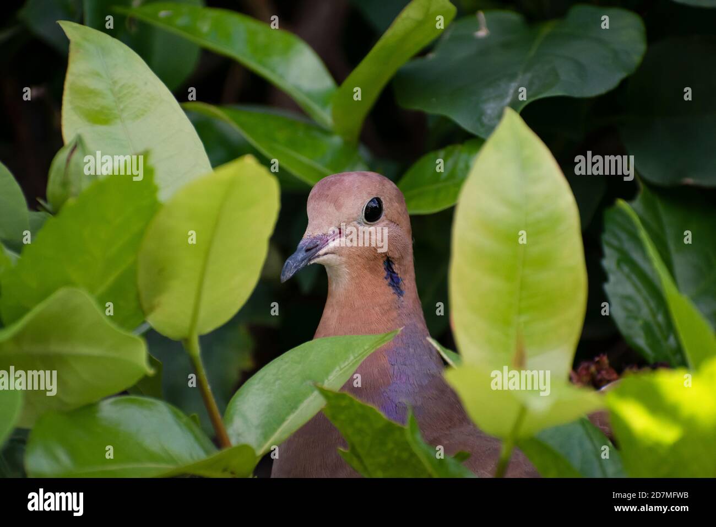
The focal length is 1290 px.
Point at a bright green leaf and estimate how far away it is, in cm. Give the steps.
Pixel: (516, 257)
Edges: (512, 110), (522, 366)
Size in the image = √((522 - 512)² + (366 - 110)²) = 256 px
Actual size ≈ 7.6 cm
Depth = focal length × actual size / size in the image = 1290 × 7.6 / 256 = 38.3 cm
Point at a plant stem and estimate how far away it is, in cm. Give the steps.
Pixel: (206, 389)
Edges: (189, 338), (224, 446)
Size in the image = √((224 - 189)² + (446 - 338)²) = 114 px
Actual size ≈ 3.7 cm
Depth = focal length × actual size / size in the image = 1290 × 3.7 / 114 = 41.9 cm
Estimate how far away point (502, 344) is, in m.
0.385
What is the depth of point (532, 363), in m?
0.387
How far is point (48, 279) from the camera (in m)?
0.402
